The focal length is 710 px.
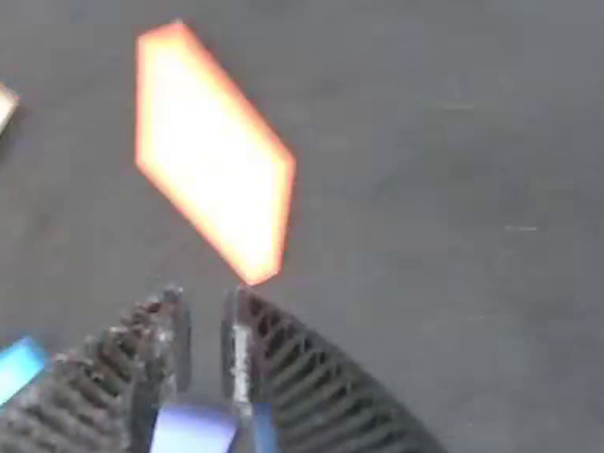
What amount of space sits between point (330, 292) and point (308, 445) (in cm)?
12.8

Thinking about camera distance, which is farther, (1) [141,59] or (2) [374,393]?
(1) [141,59]

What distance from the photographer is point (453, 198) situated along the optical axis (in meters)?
0.215

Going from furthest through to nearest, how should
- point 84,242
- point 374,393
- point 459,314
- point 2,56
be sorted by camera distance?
point 459,314, point 84,242, point 2,56, point 374,393

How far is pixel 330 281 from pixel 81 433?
0.133 meters

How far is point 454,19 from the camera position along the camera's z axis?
196mm

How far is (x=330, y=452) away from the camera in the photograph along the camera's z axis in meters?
0.092

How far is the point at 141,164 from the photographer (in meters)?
0.197

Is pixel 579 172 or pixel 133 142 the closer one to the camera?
pixel 133 142

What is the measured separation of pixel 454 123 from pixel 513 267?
0.165 ft

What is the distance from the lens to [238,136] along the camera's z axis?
0.190 m

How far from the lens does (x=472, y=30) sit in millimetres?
198

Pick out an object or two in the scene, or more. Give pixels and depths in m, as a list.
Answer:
- orange parallelogram (212, 149): 0.193 m

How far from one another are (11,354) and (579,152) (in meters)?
0.175

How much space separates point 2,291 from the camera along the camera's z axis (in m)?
0.203

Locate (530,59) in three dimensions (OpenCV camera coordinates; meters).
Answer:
(0.063, -0.046, 0.204)

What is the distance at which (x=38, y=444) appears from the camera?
0.293 ft

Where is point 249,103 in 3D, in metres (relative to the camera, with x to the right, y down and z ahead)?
(-0.014, -0.034, 0.195)
